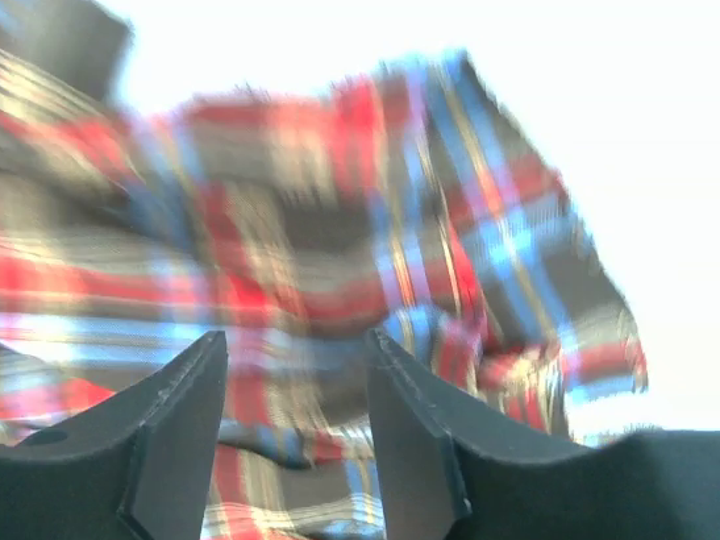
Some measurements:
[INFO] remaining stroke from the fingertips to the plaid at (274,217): 10.2 centimeters
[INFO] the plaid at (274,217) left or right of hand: left
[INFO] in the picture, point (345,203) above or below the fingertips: above
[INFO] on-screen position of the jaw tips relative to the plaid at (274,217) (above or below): below
